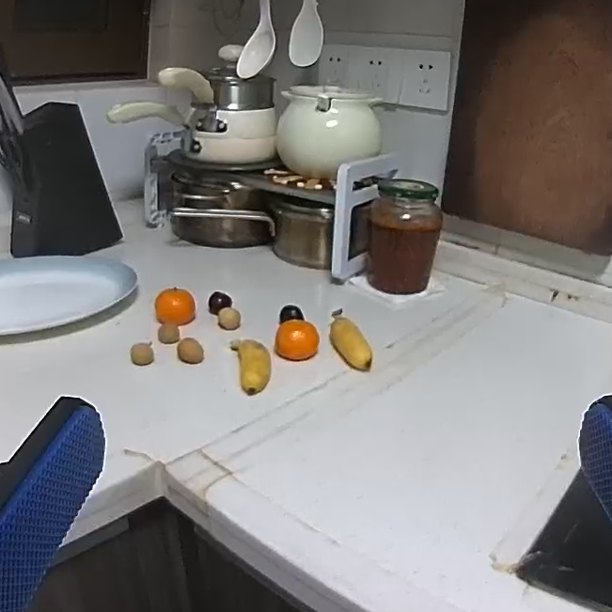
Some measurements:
**Question:** Jaw opening for the jar seen at (407, 217) (meters)?
**Answer:** 0.091 metres

**Question:** how big is the jar seen at (407, 217) lengthwise
Give it in meters.
**Answer:** 0.154 metres

**Question:** Tell me how far into the scene the black knife block sits, measured from the camera. Give it in meters.
**Answer:** 0.787 metres

**Question:** Distance of the black knife block seen at (62, 209) relative to the wooden cutting board seen at (554, 52) (meters)?
**Answer:** 0.726 metres

